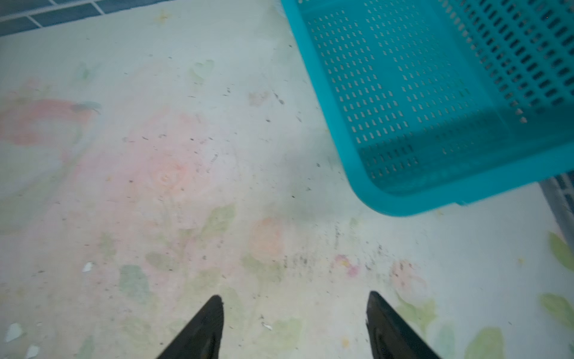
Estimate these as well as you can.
Is the spot at (x=461, y=202) nearer to the camera than the spot at (x=276, y=72), or the other way round? Use a full sentence.
=> Depth-wise, of the spot at (x=276, y=72) and the spot at (x=461, y=202), the nearer is the spot at (x=461, y=202).
What's the camera's distance to the teal perforated basket @ (x=404, y=208) (inches)? Use a full sentence.
=> The distance from the camera to the teal perforated basket @ (x=404, y=208) is 5.2 inches.
what depth is the spot at (x=519, y=329) at
In inches, please. Use a full sentence.
=> The distance between the lens and the spot at (x=519, y=329) is 7.6 inches.
Could you figure out which of the spot at (x=502, y=302) and the spot at (x=193, y=328) is farther away? Use a full sentence.
=> Measured from the camera, the farther of the spot at (x=502, y=302) and the spot at (x=193, y=328) is the spot at (x=502, y=302).
What's the distance from my viewpoint to the spot at (x=208, y=302) (inches)? Use a full sentence.
=> From the lens, the spot at (x=208, y=302) is about 3.2 inches away.
Estimate the real-world distance between the spot at (x=276, y=72) and the teal perforated basket @ (x=404, y=208). In inches, please. Use a full sentence.
=> The spot at (x=276, y=72) and the teal perforated basket @ (x=404, y=208) are 9.9 inches apart.
how far away is the spot at (x=100, y=143) from the camera in this shot
In inches, please. Use a full sentence.
=> Judging by eye, the spot at (x=100, y=143) is 11.5 inches from the camera.
